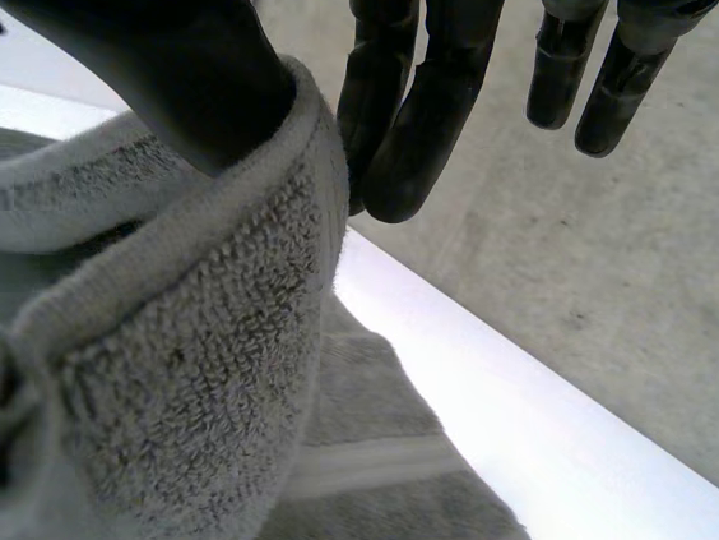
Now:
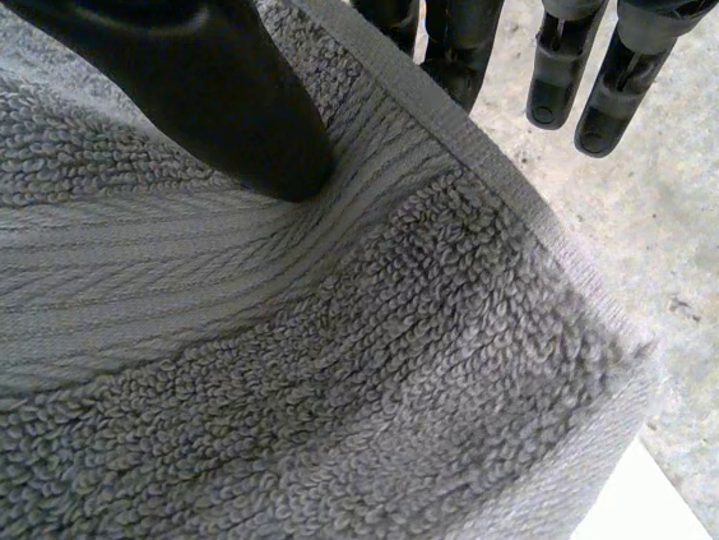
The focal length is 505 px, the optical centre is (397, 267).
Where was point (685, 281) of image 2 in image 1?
out of view
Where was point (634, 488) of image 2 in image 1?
out of view
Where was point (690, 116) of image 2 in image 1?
[698, 249]
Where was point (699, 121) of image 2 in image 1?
[707, 251]
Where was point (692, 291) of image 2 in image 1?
out of view
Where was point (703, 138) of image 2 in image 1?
[716, 262]
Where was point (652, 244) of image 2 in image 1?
[714, 356]
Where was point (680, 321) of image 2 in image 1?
out of view
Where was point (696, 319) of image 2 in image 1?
out of view
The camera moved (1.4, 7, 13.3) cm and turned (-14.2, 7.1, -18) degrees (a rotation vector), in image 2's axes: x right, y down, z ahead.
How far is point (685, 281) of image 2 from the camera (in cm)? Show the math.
In image 1: out of view, so can't triangulate
Estimated depth ≈ 45.8 cm
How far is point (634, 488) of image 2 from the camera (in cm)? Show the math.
In image 1: out of view, so can't triangulate
Estimated depth ≈ 41.6 cm
